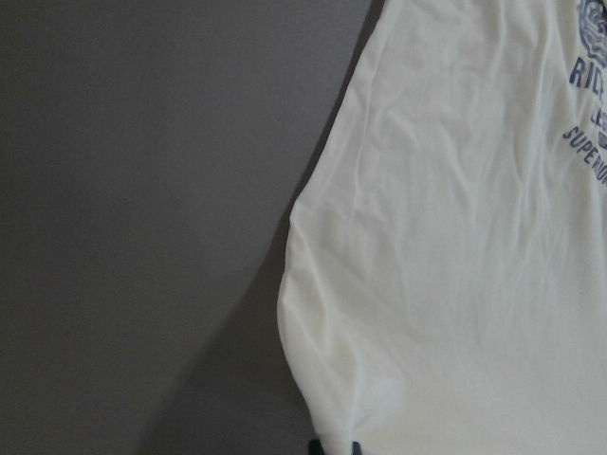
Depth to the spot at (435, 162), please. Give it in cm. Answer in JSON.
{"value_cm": 23.0}
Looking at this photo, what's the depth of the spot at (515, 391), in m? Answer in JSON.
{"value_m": 0.269}
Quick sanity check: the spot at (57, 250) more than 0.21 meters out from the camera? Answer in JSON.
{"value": false}
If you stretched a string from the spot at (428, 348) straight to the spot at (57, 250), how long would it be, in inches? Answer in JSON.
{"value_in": 7.1}
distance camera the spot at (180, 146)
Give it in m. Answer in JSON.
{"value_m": 0.170}
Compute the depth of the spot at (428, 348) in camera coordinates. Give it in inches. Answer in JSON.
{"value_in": 9.2}
